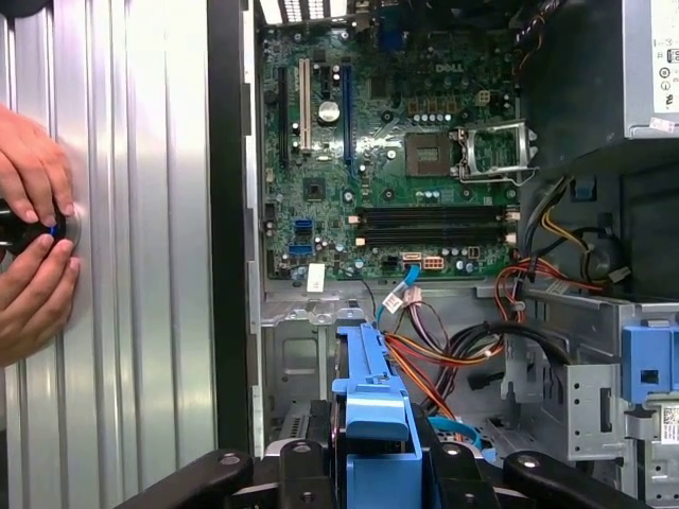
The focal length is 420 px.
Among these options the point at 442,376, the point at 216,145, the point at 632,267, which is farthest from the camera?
the point at 632,267

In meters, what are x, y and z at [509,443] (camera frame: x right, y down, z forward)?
(0.154, 0.166, 0.376)

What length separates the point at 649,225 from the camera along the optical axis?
376 millimetres

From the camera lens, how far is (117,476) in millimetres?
421

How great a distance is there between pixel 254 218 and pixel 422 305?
0.22m

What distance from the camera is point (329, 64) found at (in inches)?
15.81

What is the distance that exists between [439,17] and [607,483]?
0.36m

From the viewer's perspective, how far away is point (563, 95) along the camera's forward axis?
0.33 m

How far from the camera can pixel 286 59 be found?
1.315ft

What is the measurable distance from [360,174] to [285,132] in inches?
3.19

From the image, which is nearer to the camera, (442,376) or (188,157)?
(442,376)

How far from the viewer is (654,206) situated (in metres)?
0.37

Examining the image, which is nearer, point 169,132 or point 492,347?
point 492,347

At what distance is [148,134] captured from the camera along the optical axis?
41.8cm

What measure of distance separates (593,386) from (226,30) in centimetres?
31.4

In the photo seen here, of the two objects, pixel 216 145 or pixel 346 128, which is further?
pixel 346 128

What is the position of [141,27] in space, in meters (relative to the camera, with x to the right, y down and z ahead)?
(-0.199, -0.234, 0.417)

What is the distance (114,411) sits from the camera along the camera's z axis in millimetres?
420

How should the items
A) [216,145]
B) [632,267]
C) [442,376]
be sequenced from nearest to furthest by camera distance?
[216,145] → [442,376] → [632,267]

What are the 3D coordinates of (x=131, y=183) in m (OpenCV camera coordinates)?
(-0.210, -0.077, 0.419)

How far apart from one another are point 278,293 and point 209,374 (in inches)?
4.33

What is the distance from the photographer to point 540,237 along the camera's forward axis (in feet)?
1.36

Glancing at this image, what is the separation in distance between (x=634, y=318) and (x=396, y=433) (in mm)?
225
